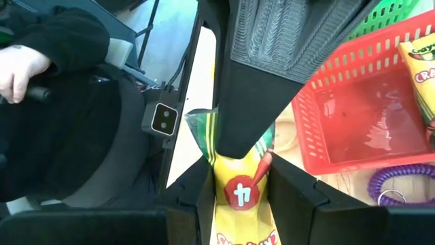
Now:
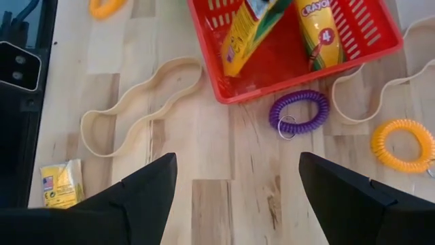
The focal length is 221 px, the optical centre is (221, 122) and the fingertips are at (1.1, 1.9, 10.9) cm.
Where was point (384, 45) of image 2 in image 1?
out of view
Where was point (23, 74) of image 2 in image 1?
[166, 123]
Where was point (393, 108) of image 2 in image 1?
out of view
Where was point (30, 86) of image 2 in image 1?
[169, 132]
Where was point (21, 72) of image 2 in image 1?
[165, 122]
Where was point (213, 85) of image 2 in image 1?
[302, 153]
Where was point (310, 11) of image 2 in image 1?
[426, 77]
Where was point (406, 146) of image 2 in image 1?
out of view
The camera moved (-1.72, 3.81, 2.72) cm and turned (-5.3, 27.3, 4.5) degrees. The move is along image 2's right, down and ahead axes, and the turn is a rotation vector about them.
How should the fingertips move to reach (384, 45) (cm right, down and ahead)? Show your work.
In image 1: out of view, so can't triangulate
Depth ≈ 18.0 cm
Right of the camera ≈ 13.4 cm
Down from the camera ≈ -6.4 cm
From the fingertips = (right, down, depth) − fingertips = (13.4, -6.4, 18.0) − (1.1, 1.9, 10.9) = (12.3, -8.3, 7.1) cm
Would the fingertips close on that exact spot? no
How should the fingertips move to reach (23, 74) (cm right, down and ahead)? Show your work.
In image 1: (166, 123)
Lens distortion: small
Without the rotation = (166, 123) rotated by (5.3, -27.3, -4.5) degrees = (26, 110)
Disparity in y = 110 − 74 = 36 px
Pixels from centre = 110 − 122 = -12 px
Depth = (focal length × move down − pixels from centre × move ahead) / disparity = (221 × 3.81 − (-12) × 2.72) / 36 = (842.01 − (-32.64)) / 36 = 874.65 / 36 = 24.3 cm
Right of the camera ≈ -22.1 cm
Down from the camera ≈ -5.3 cm
From the fingertips = (right, down, depth) − fingertips = (-22.1, -5.3, 24.3) − (1.1, 1.9, 10.9) = (-23.2, -7.2, 13.4) cm
Would the fingertips close on that exact spot? no
